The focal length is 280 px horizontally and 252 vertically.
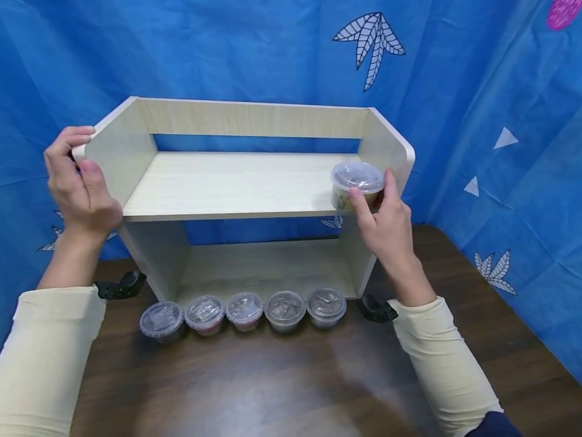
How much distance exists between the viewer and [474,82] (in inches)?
22.54

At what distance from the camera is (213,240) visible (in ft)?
2.321

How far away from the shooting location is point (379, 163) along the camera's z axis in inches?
17.98

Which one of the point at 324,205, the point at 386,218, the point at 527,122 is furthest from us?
the point at 527,122

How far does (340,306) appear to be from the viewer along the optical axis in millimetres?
548

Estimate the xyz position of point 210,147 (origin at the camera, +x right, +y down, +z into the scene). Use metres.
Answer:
(-0.150, -0.150, 0.547)

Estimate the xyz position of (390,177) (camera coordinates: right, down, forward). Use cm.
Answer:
(13.8, -6.3, 37.4)

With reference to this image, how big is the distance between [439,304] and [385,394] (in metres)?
0.265

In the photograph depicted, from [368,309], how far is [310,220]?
0.400 metres

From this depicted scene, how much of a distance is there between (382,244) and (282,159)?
1.007 feet

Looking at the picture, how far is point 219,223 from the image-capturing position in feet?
2.268

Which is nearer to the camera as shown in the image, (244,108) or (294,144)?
(244,108)

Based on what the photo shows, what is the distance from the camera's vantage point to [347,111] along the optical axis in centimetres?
50.0

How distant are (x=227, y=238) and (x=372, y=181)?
43.8 centimetres

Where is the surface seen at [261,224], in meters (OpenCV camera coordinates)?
(-0.073, 0.016, 0.713)

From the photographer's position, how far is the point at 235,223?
692 millimetres

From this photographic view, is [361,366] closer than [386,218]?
No

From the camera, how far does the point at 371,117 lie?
0.488m

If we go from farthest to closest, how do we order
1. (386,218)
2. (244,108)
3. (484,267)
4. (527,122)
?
(484,267), (527,122), (244,108), (386,218)

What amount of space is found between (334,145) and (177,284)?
0.467 metres

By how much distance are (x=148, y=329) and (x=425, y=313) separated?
0.453 metres

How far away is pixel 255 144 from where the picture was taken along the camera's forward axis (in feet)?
1.823

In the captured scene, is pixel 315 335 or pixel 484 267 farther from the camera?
pixel 484 267
